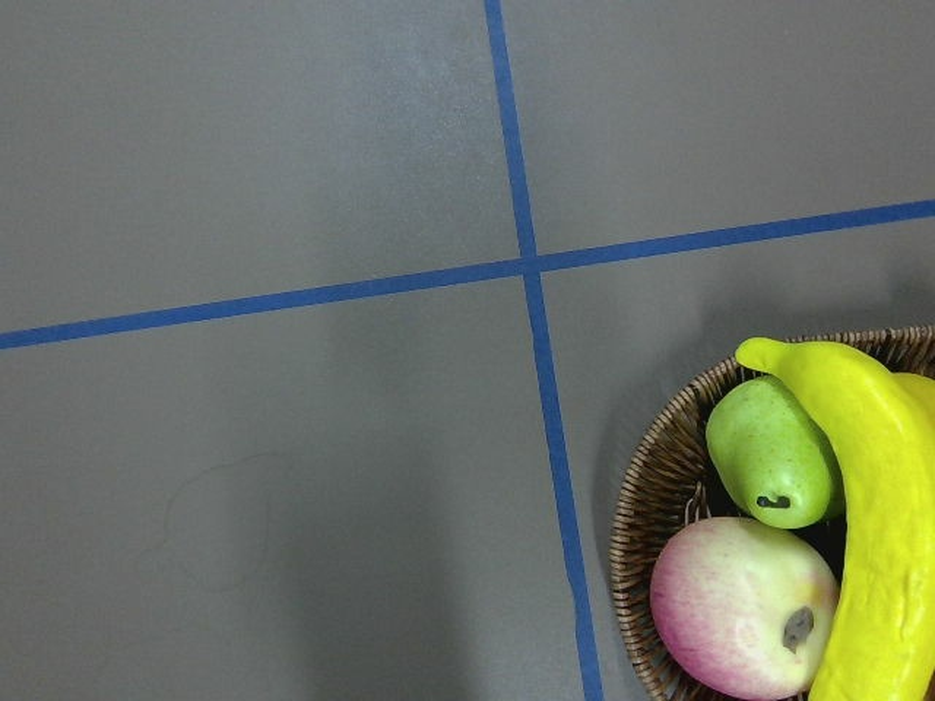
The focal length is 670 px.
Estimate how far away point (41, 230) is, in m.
0.421
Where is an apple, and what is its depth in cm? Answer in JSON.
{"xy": [741, 592], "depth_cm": 29.4}
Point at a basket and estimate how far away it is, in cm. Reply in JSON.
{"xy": [669, 488], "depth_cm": 36.4}
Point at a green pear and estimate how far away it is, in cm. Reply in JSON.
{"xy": [770, 453], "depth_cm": 29.6}
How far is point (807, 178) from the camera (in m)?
0.402
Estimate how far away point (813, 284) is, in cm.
39.3
